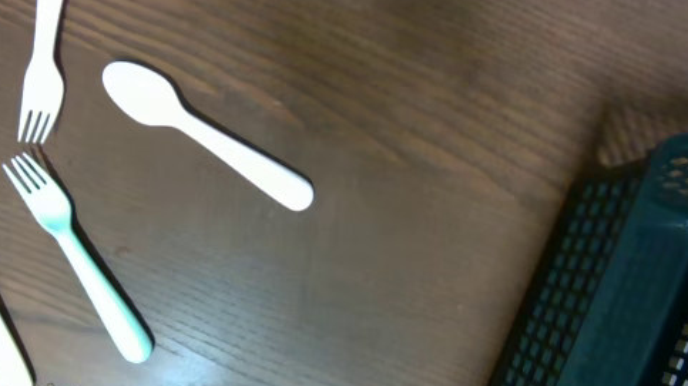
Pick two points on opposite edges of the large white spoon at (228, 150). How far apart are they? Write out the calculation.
True span ≈ 16.5 cm
Edge pixels: (104, 68), (308, 204)
Apparent span = sqrt((308 - 104)^2 + (204 - 68)^2) = 245 px
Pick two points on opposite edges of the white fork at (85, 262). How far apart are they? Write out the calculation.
True span ≈ 16.4 cm
Edge pixels: (19, 157), (146, 358)
Apparent span = sqrt((146 - 19)^2 + (358 - 157)^2) = 238 px
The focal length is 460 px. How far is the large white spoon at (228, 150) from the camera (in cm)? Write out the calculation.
Depth = focal length * true span / apparent span = 460 * 16.5 / 245 = 31.0 cm
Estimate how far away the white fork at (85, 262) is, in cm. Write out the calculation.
Depth = focal length * true span / apparent span = 460 * 16.4 / 238 = 31.7 cm
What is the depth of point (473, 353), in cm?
33.5
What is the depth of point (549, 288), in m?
0.304
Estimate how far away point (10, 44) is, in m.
0.310
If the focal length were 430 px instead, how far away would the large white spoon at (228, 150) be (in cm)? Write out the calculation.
Depth = focal length * true span / apparent span = 430 * 16.5 / 245 = 29.0 cm
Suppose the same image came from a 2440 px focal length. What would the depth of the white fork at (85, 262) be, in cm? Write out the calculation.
Depth = focal length * true span / apparent span = 2440 * 16.4 / 238 = 168.1 cm
